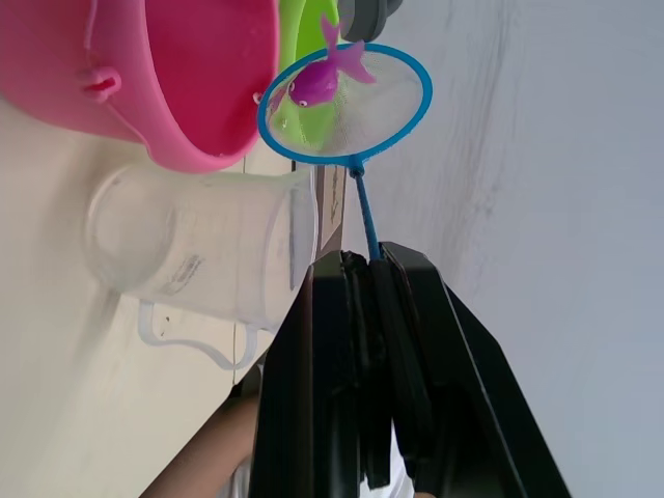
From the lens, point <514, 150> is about 70 centimetres away.
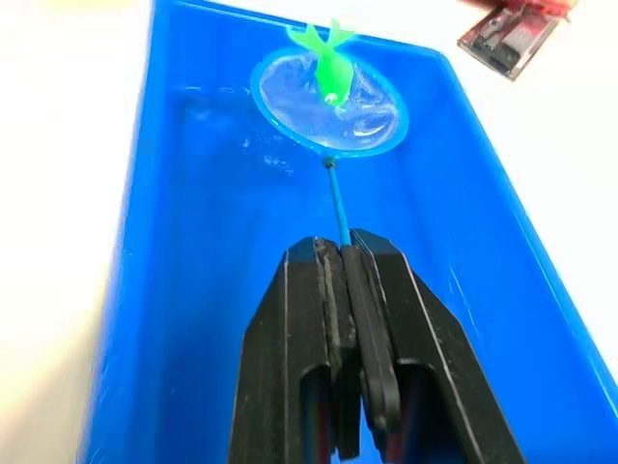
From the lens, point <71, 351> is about 16 centimetres away.
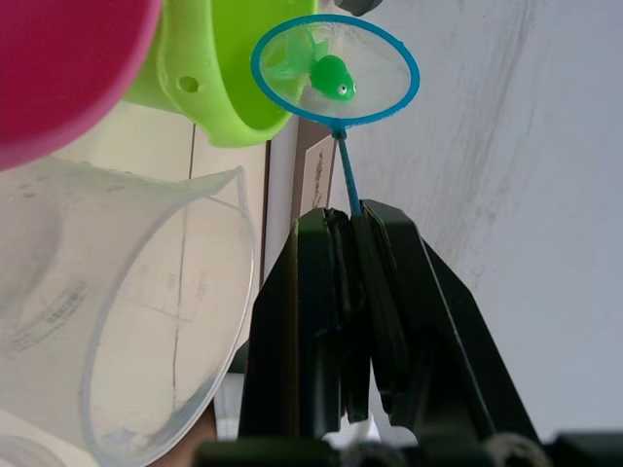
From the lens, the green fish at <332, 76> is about 17 centimetres away.
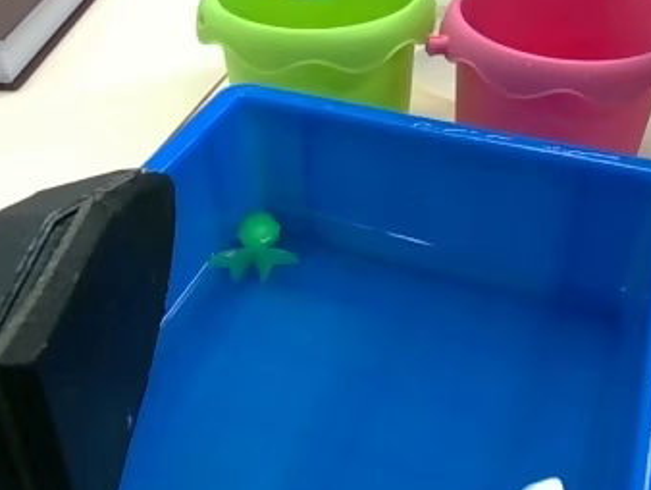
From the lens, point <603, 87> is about 30 centimetres away.
